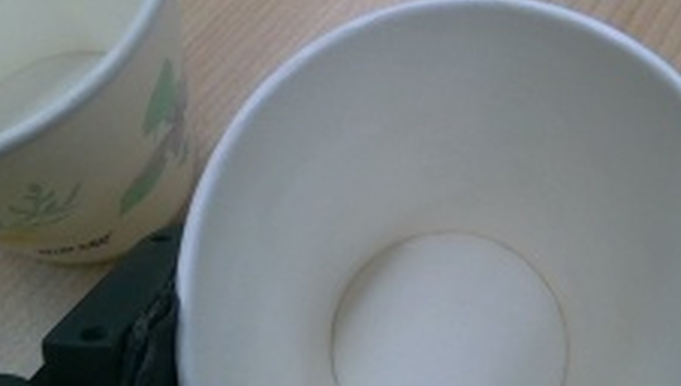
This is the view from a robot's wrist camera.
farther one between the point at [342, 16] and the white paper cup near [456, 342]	The point at [342, 16].
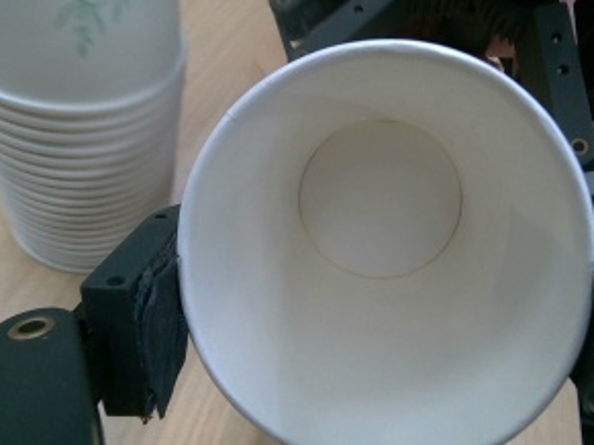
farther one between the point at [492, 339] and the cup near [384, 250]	The cup near [384, 250].
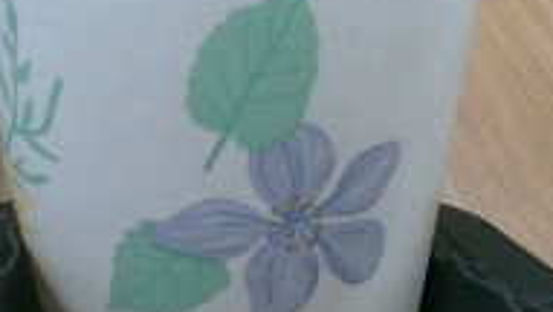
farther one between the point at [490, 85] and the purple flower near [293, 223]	The point at [490, 85].
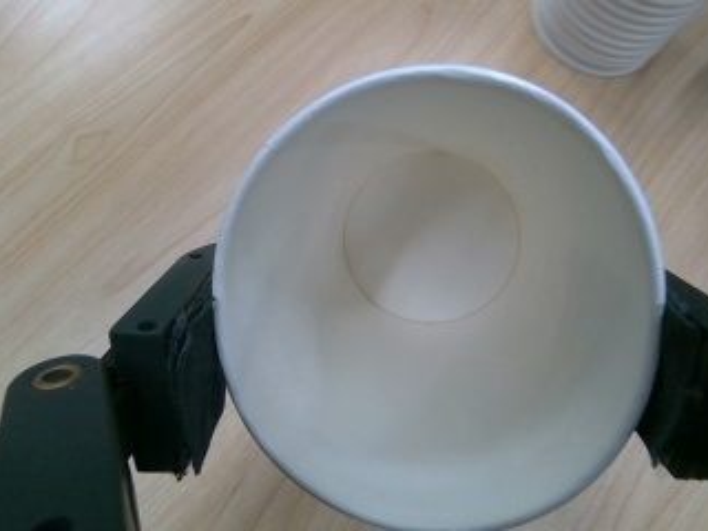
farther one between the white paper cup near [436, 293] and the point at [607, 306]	The white paper cup near [436, 293].
